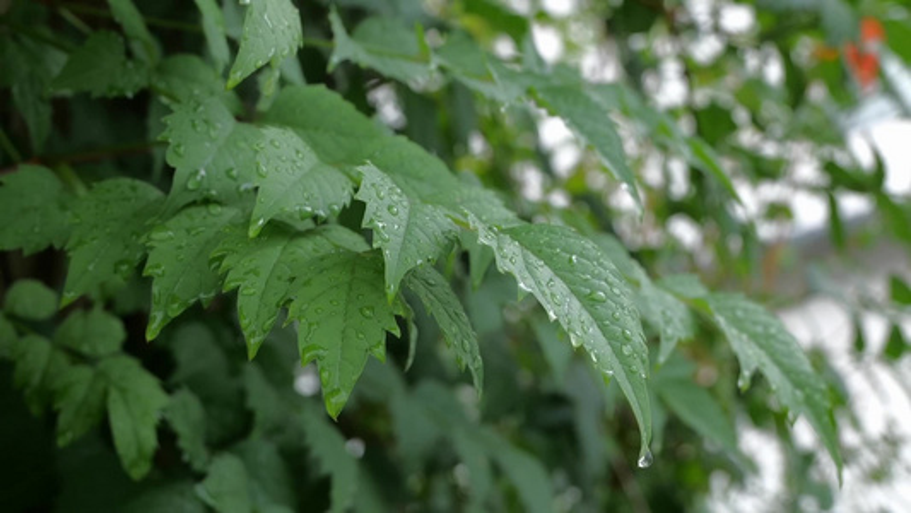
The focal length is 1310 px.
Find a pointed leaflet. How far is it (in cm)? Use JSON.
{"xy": [580, 301], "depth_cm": 30.2}
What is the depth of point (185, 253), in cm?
31.8
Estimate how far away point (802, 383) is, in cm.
37.3
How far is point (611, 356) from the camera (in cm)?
29.5
